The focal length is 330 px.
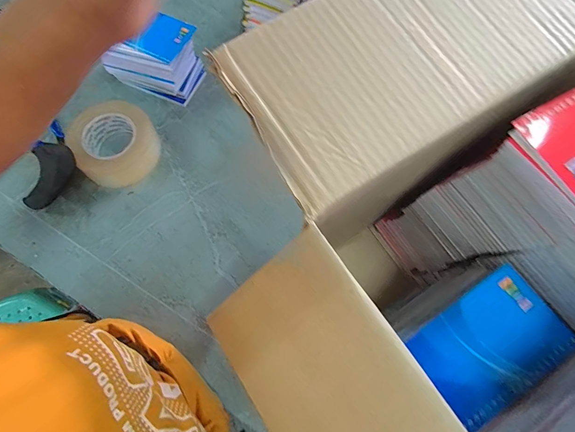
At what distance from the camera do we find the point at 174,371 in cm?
39.0

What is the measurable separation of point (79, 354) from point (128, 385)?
0.155 feet

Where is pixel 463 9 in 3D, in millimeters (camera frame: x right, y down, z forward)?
(138, -164, 274)

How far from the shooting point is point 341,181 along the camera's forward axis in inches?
8.68

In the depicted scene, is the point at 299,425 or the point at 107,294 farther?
the point at 107,294

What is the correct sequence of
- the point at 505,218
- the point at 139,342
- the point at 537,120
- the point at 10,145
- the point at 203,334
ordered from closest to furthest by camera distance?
the point at 10,145
the point at 537,120
the point at 505,218
the point at 139,342
the point at 203,334

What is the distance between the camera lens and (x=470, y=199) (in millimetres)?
330

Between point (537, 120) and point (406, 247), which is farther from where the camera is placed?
point (406, 247)

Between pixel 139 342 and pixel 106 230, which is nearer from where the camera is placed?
pixel 139 342

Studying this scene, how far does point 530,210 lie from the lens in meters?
0.28

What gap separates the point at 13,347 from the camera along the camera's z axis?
7.37 inches

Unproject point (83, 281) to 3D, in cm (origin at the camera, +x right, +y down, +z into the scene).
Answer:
(-30.6, 9.8, 47.1)

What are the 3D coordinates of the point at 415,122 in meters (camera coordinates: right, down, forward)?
(0.089, -0.066, 0.242)

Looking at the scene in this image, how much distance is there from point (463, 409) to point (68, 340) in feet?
0.99

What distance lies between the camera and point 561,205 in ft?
0.83

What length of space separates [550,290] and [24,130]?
0.43 m

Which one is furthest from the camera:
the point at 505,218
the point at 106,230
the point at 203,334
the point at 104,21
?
the point at 106,230

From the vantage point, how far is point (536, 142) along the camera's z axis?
248mm

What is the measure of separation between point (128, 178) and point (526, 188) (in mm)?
498

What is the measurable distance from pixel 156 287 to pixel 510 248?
0.43 metres

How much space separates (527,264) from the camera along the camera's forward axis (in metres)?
0.31

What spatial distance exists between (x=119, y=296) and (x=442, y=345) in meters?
0.42

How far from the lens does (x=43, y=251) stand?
18.93 inches
